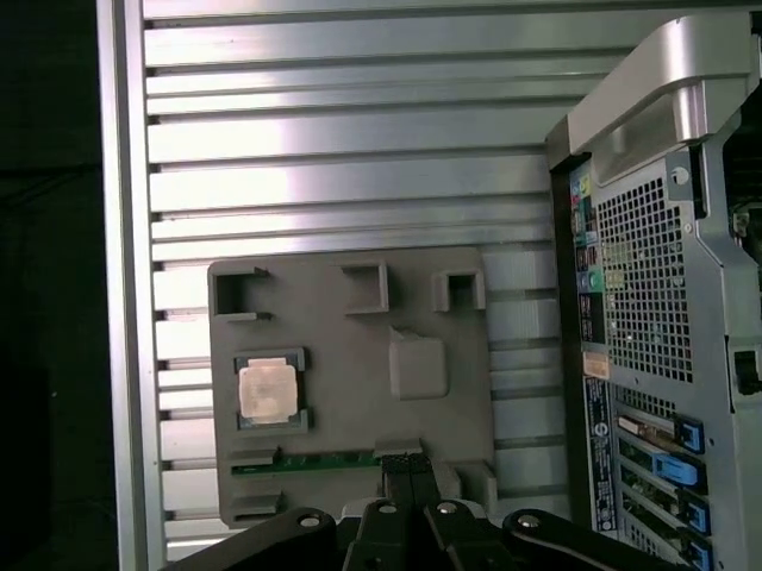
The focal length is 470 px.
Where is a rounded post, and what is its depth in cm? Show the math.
Pixel: (416, 362)
Edge pixels: (417, 334), (417, 399)
Apparent size = 399 − 334 = 65 px
Actual size ≈ 3.2 cm
Distance from the camera = focal length × actual size / apparent size = 470 × 3.2 / 65 = 23.1 cm
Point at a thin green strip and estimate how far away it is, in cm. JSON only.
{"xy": [320, 459], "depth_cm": 35.7}
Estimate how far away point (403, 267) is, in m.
0.377
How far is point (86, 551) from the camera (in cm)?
119.1
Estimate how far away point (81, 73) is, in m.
1.218
